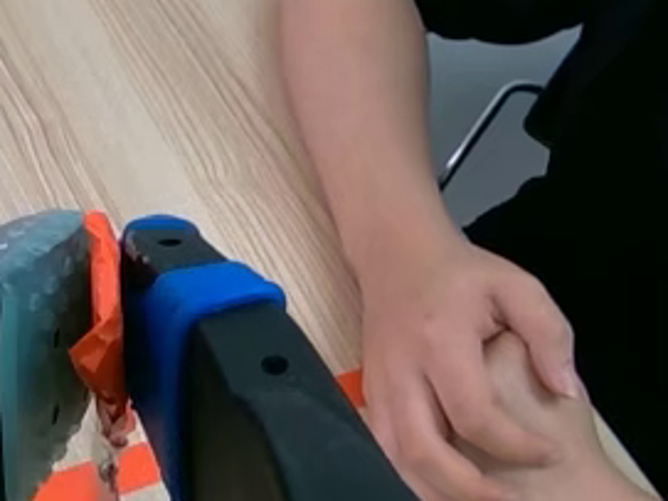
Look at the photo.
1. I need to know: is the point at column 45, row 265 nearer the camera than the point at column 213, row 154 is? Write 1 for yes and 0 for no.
1
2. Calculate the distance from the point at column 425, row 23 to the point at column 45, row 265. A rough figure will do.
The distance is about 56 centimeters.
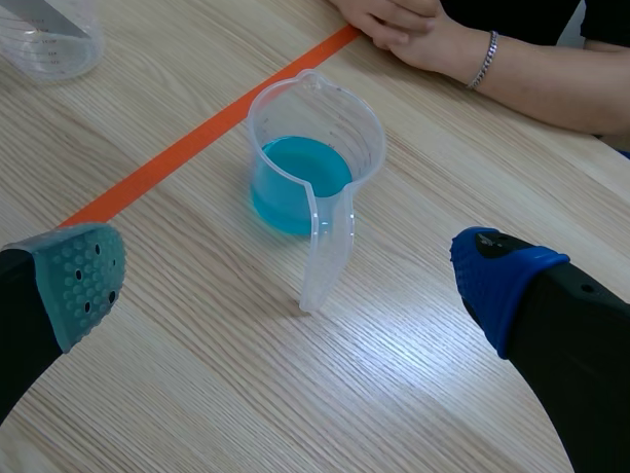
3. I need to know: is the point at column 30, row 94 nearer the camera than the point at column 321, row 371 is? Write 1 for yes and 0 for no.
0
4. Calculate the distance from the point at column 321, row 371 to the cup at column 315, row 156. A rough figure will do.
The distance is about 17 centimeters.
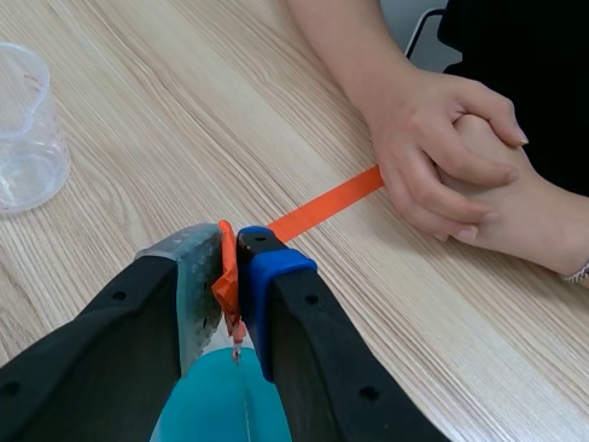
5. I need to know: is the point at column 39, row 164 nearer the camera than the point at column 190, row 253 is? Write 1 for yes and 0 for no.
0
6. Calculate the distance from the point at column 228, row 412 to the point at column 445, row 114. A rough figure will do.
The distance is about 25 centimeters.
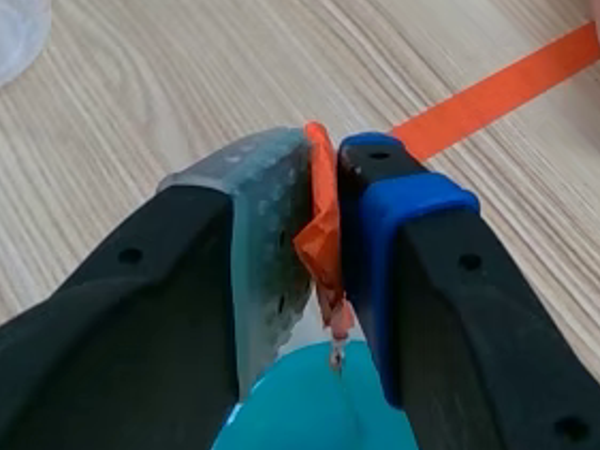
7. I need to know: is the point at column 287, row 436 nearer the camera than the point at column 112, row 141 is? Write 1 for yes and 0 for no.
1
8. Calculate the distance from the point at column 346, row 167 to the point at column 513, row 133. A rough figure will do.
The distance is about 25 centimeters.
